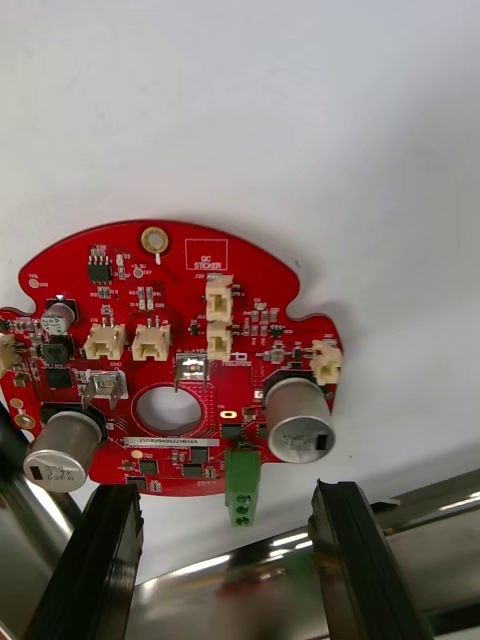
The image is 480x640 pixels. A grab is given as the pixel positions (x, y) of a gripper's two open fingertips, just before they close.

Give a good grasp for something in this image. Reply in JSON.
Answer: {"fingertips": [[188, 475], [293, 478]]}

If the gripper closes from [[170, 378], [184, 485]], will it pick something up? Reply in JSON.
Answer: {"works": false, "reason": "misses"}

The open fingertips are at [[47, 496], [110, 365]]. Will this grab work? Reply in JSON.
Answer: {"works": true}

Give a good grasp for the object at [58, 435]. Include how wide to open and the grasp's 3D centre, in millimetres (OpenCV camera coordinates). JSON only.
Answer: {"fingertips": [[1, 412], [135, 461]], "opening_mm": 39, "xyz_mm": [-45, 36, 110]}

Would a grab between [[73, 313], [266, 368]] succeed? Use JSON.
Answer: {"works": false, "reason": "misses"}

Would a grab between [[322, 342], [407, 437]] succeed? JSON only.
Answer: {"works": false, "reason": "slips"}

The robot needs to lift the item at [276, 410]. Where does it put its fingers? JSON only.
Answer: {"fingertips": [[221, 385], [372, 396]]}

